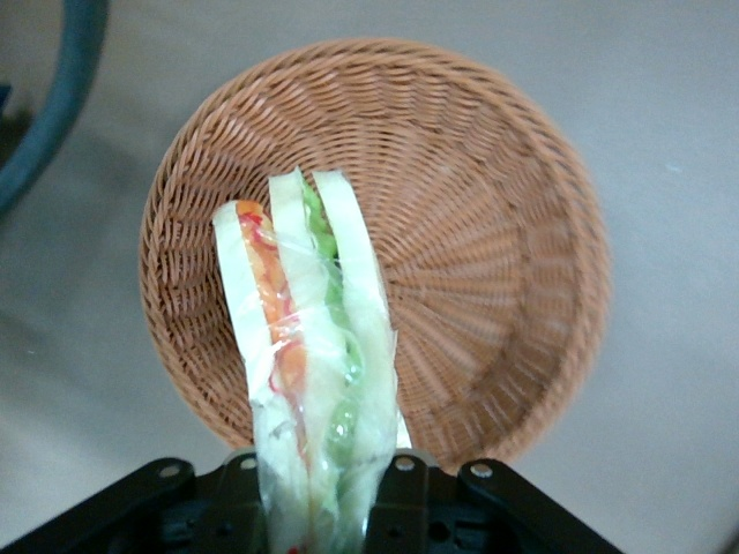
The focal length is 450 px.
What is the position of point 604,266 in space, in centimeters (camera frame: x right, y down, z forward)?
(13.2, -1.0, 25.4)

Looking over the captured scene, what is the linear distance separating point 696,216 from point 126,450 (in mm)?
482

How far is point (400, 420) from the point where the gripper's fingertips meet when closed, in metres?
0.027

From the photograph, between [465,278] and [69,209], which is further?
[69,209]

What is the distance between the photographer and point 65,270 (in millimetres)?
360

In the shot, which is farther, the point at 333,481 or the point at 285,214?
the point at 285,214

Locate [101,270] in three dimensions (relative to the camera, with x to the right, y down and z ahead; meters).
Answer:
(-0.217, -0.010, 0.356)

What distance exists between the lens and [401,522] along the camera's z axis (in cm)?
8.7

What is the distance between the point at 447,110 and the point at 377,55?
53 mm

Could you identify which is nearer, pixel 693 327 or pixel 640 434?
pixel 693 327

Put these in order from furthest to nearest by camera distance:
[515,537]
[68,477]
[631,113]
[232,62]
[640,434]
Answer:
[68,477] → [640,434] → [232,62] → [631,113] → [515,537]

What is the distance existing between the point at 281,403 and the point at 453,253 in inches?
8.08

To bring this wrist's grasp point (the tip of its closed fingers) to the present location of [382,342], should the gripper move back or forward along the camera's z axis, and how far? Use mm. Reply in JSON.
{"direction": "back", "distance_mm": 31}

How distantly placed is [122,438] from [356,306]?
355 mm

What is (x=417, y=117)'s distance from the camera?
0.283 m

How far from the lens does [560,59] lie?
0.284 metres

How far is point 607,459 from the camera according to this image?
34.0 centimetres

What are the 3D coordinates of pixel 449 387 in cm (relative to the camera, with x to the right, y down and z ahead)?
(5.6, 7.6, 32.5)

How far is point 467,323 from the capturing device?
0.312m

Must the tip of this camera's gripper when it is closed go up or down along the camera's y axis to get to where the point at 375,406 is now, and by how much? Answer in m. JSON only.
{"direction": "up", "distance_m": 0.019}

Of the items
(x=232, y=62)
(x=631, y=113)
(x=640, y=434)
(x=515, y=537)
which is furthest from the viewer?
(x=640, y=434)

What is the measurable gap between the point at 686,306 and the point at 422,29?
260mm

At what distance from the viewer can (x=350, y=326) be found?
0.133 metres

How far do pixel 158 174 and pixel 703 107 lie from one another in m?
0.344

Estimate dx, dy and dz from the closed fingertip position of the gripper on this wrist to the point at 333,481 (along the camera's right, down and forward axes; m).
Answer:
(0.002, -0.003, -0.054)

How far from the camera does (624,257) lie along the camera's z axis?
1.005 feet

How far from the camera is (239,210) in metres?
0.154
